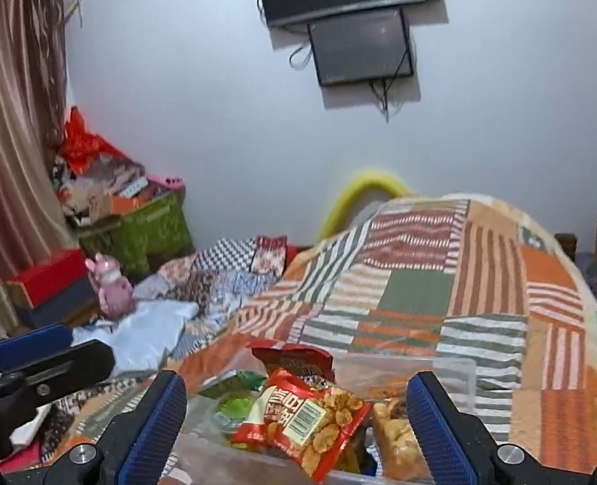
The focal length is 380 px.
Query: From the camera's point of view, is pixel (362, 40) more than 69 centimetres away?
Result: yes
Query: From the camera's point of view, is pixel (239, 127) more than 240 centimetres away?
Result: no
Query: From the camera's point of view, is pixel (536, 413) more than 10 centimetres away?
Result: yes
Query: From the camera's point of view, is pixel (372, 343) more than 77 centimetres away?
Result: no
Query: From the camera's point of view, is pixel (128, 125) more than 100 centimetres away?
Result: yes
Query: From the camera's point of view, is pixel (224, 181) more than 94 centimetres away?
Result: yes
